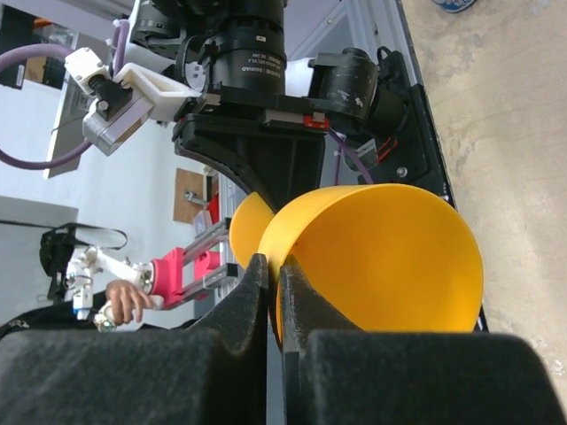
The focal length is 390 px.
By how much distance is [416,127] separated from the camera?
497mm

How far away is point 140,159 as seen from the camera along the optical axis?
276.4 centimetres

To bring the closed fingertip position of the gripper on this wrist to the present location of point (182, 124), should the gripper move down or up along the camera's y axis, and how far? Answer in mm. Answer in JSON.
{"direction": "up", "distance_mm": 77}

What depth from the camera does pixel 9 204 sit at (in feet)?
7.41

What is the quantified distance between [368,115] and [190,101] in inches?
11.49

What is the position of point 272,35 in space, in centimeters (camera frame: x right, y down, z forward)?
(-0.8, -12.6, 27.4)

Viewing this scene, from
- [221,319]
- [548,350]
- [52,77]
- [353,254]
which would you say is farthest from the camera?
[52,77]

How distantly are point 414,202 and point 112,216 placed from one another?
2.64 metres

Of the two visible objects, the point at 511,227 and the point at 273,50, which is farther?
the point at 511,227

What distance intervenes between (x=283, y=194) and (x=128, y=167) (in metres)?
2.67

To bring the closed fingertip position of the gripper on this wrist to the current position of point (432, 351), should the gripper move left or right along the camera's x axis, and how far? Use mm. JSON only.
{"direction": "right", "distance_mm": 16}

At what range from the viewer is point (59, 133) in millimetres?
1012

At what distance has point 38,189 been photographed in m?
2.32

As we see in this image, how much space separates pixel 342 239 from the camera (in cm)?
16.9

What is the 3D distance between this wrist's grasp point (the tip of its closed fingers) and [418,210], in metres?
0.06

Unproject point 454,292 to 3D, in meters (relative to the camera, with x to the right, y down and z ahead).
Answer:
(0.069, 0.033, 0.155)

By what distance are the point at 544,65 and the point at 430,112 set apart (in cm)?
13.6

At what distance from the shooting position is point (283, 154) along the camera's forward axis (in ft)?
0.91

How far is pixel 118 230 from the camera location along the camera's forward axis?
2471mm

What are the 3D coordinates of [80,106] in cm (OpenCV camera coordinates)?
(-55.3, -28.8, 103.8)

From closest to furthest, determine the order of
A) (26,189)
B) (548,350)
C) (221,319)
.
(221,319), (548,350), (26,189)

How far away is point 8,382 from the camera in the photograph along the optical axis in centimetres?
3.1

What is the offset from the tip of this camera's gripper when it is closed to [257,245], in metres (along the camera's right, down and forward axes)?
(-0.016, 0.007, 0.130)

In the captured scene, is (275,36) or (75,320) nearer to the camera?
(275,36)

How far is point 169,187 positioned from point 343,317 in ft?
9.47

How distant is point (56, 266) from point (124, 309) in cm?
147.3

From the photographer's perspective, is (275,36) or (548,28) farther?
(548,28)
